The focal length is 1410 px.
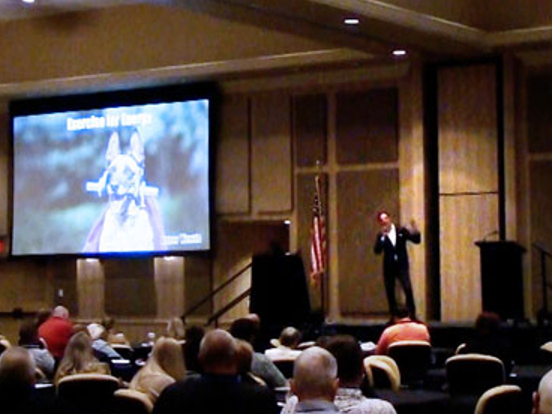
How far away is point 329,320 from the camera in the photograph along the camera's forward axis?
17.2 metres

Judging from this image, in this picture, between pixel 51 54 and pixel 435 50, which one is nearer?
pixel 435 50

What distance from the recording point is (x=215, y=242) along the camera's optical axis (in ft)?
59.4

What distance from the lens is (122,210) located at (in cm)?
1902

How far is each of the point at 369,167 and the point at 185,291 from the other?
3097 millimetres

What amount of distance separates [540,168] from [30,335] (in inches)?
262

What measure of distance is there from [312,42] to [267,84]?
1475 mm

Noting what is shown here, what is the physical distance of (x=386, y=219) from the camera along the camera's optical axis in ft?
51.9

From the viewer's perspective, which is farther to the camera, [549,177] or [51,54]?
[51,54]

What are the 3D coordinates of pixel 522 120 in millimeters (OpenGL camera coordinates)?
(2868, 1003, -16287)

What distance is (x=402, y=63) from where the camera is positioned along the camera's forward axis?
1687 centimetres

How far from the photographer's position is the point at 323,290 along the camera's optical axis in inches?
684

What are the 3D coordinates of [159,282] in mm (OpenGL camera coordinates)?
(-1522, -995, -18872)

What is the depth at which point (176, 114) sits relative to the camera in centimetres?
1847

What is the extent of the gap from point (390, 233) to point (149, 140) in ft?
14.1

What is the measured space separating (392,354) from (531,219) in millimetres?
4936

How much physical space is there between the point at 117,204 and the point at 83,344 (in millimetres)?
10400

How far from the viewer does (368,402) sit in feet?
19.0

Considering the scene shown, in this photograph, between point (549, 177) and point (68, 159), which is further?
point (68, 159)

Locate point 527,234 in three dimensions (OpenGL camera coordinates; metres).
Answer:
(2.87, -0.32, -16.03)

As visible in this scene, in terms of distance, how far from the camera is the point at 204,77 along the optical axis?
708 inches
